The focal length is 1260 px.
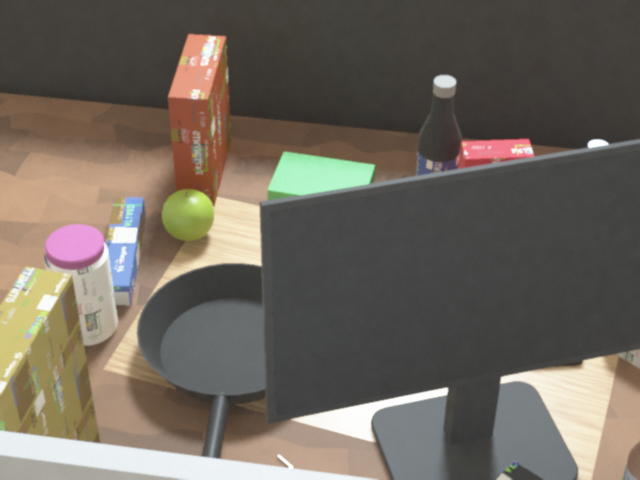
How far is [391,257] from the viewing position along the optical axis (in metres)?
1.276

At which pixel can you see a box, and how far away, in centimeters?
(200, 115), 176.4 centimeters

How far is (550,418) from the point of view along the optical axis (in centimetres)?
155.4

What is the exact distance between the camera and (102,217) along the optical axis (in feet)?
6.079

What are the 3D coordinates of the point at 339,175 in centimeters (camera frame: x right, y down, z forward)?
(2.9, -9.6, 188.4)

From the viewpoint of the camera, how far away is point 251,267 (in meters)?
1.710

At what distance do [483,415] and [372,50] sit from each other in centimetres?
68.7

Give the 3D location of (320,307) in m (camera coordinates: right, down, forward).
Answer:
(0.001, 0.069, 1.295)

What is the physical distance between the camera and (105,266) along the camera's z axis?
159.3cm

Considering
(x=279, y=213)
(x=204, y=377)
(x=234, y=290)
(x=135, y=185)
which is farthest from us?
(x=135, y=185)

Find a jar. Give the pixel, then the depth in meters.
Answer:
(89,277), 1.576 meters

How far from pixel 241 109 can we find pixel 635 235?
34.73 inches

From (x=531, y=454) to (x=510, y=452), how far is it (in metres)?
0.025

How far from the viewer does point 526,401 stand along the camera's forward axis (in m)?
1.575

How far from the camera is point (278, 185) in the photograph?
1865 mm

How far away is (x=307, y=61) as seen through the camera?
198.8cm

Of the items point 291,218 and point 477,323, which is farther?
point 477,323

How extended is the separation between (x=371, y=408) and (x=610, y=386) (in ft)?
1.013

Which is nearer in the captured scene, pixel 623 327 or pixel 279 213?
pixel 279 213
